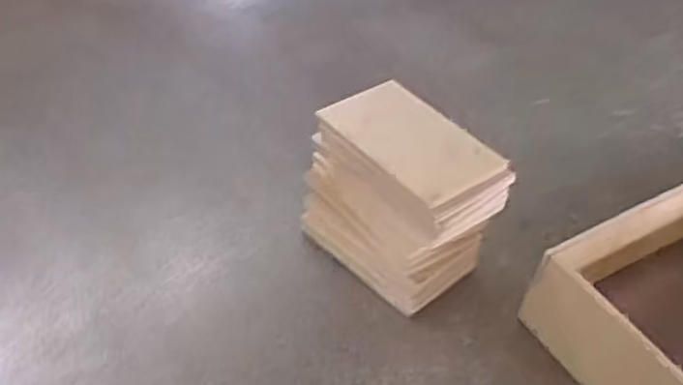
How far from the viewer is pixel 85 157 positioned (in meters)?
0.951

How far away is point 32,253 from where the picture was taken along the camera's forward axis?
2.748 feet

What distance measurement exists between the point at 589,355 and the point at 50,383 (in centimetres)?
54.7

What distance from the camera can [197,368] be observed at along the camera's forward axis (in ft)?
2.416

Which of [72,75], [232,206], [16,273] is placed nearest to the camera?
[16,273]

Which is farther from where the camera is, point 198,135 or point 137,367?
point 198,135

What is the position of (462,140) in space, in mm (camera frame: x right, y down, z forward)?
(130, -55, 765)

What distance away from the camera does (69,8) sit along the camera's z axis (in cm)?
141.9

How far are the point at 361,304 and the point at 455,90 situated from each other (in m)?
0.512

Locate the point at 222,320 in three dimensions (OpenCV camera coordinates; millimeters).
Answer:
(-130, 140, 783)

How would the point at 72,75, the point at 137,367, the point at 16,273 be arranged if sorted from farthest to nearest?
the point at 72,75 > the point at 16,273 > the point at 137,367

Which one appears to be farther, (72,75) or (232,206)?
(72,75)

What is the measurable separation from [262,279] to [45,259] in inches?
9.97

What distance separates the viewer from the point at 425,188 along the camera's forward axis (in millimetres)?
709

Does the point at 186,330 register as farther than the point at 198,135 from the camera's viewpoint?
No

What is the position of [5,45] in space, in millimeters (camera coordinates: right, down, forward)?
(-601, -262, 1277)

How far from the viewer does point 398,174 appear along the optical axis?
72.3 cm

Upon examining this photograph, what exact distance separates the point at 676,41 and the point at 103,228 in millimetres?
1112

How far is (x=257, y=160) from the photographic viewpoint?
965mm

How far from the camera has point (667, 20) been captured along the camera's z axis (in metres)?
1.416

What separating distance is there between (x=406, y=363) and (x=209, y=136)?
42.3 cm

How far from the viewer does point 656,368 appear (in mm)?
687

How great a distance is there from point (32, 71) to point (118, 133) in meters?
0.265
